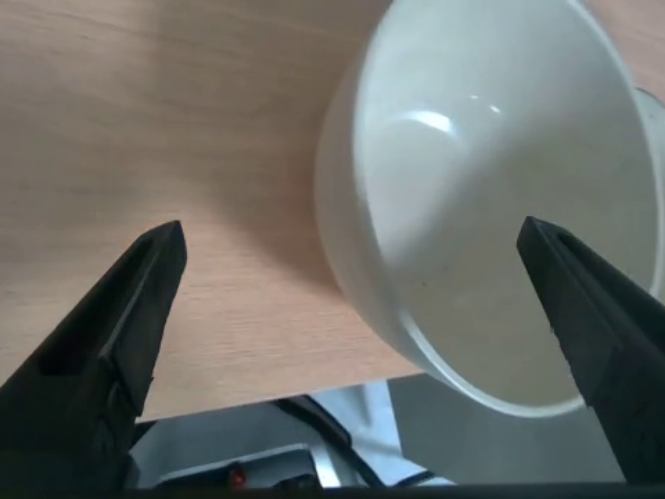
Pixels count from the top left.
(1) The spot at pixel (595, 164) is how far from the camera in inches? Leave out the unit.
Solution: 6.9
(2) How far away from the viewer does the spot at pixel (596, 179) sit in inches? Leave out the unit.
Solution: 7.0
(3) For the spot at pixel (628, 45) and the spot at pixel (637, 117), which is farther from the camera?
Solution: spot at pixel (628, 45)
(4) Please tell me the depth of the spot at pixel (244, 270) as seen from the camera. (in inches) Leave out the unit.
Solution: 5.4
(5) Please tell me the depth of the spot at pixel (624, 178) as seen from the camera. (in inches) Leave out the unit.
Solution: 6.8
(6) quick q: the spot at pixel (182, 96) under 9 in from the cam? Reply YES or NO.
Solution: YES
